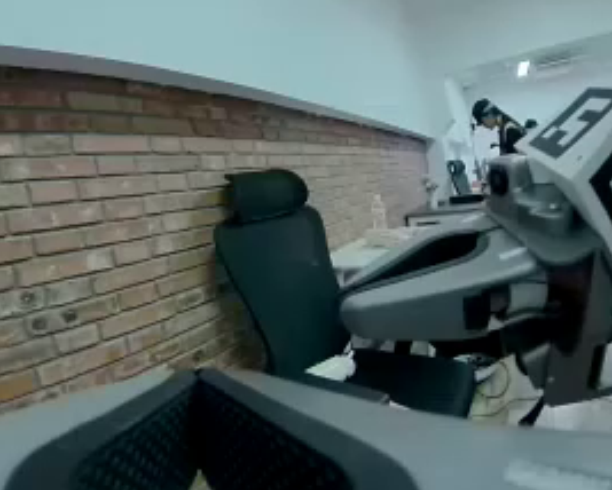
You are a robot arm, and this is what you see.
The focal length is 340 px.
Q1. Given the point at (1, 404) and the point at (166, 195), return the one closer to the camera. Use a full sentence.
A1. Checking the point at (1, 404) against the point at (166, 195), the one with less depth is the point at (1, 404).

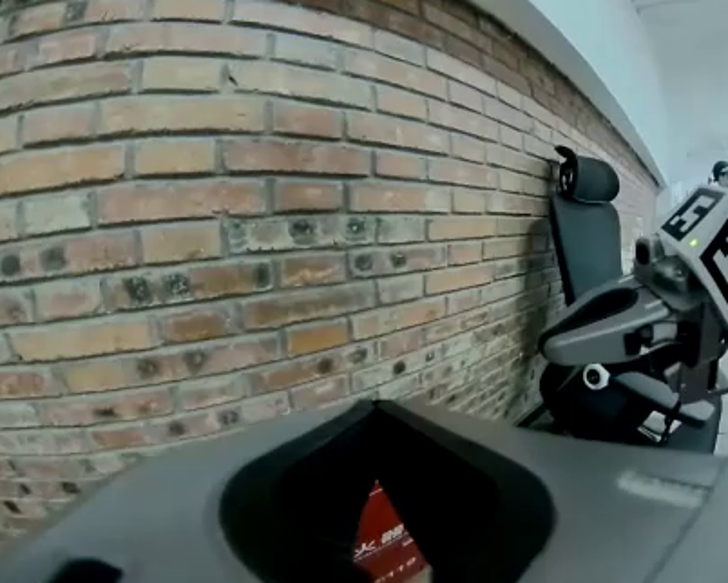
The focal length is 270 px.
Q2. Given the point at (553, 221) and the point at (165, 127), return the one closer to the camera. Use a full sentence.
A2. Checking the point at (553, 221) against the point at (165, 127), the one with less depth is the point at (165, 127).

